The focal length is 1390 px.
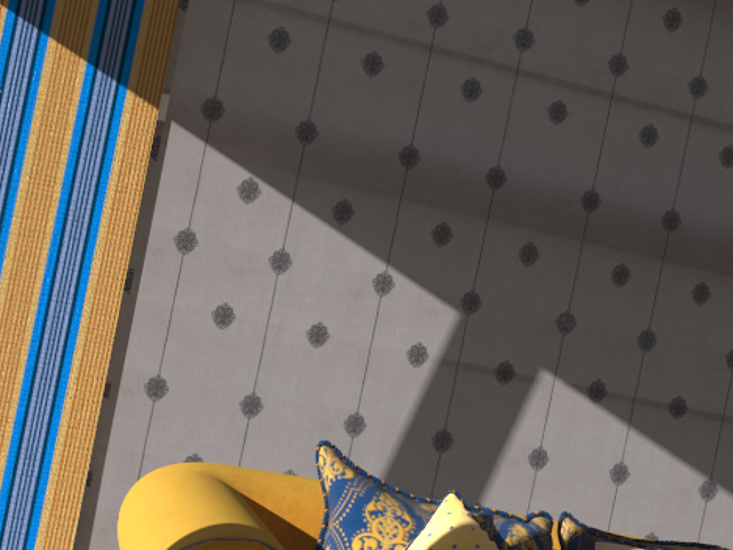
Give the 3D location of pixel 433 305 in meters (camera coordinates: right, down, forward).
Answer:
(0.22, 0.10, 4.63)

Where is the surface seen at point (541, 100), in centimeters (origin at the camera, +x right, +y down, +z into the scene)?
(59, -59, 472)

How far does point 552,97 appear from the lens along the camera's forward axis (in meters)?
4.73

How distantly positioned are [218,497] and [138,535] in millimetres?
173

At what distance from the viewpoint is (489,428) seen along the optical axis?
4.67 m

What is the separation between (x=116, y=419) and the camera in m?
4.38

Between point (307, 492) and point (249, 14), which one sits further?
point (249, 14)

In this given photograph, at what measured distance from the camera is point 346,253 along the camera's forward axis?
15.0 ft

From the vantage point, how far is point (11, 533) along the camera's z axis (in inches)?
168

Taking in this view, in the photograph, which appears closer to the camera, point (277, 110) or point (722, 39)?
point (277, 110)

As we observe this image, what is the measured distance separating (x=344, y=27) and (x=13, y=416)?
5.32 ft

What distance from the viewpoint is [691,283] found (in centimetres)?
485

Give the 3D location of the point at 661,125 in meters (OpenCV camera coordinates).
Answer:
(1.03, -0.52, 4.82)

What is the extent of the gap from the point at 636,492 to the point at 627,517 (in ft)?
0.31

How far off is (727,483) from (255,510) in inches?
92.3

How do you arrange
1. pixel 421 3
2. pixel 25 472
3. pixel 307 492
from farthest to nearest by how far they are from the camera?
pixel 421 3 > pixel 25 472 > pixel 307 492

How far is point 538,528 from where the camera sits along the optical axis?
308cm

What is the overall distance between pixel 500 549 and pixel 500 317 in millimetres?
1750

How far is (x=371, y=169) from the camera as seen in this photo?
458 cm

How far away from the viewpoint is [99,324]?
434cm

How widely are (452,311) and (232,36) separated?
114cm

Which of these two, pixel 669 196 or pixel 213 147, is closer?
pixel 213 147

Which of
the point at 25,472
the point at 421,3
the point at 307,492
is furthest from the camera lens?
the point at 421,3
